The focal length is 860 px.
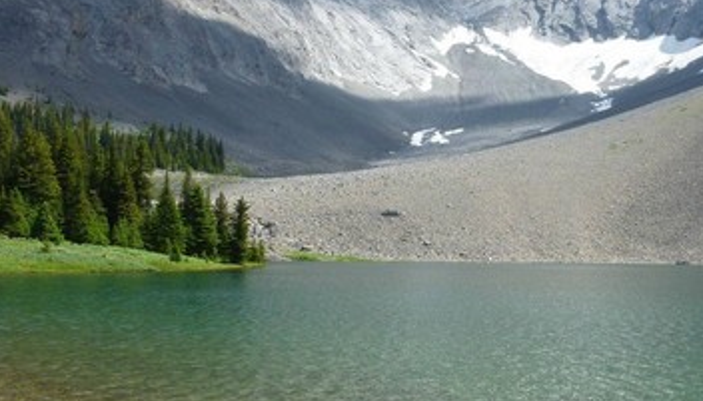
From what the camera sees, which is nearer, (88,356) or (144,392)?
(144,392)

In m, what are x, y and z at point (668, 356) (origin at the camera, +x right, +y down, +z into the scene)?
(12.53, 6.15, 33.95)

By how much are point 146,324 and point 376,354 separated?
13.1 m

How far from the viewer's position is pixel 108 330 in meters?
38.6

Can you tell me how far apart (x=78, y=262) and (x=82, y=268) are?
134 cm

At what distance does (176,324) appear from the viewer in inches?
1642

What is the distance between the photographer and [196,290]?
62.5m

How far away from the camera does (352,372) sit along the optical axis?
2964cm

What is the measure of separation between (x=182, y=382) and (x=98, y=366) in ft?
13.2

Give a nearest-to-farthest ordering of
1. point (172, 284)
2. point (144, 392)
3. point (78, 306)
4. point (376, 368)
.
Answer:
point (144, 392) → point (376, 368) → point (78, 306) → point (172, 284)

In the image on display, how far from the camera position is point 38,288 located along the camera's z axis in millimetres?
58250

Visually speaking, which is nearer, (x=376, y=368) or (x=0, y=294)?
(x=376, y=368)

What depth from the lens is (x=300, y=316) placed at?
4709 centimetres

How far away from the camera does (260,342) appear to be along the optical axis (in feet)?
119

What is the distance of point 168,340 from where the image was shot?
36.0 m

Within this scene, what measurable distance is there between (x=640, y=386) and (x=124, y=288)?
4217cm

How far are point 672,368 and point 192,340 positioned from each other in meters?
18.9

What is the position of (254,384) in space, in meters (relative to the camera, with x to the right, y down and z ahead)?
(-3.01, 5.70, 26.90)

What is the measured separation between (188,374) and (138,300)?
85.2 ft

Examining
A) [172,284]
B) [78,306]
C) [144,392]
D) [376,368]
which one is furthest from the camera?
[172,284]

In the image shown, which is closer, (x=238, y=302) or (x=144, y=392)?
(x=144, y=392)

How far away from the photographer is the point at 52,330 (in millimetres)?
37827

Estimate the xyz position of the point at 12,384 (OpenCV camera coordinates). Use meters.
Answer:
(-10.03, 5.43, 25.73)
